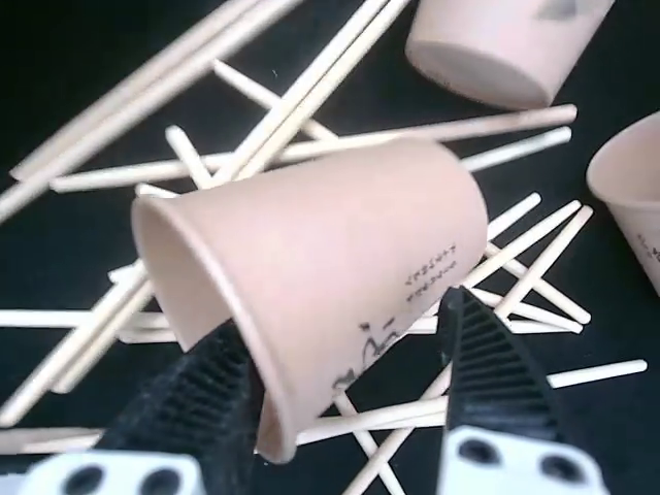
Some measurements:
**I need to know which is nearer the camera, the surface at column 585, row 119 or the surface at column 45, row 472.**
The surface at column 45, row 472

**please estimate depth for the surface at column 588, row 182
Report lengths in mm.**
About 207 millimeters

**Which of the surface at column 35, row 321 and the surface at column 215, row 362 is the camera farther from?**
The surface at column 35, row 321

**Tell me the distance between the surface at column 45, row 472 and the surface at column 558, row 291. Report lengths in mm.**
About 201 millimeters

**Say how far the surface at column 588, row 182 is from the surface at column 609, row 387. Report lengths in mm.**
About 100 millimeters

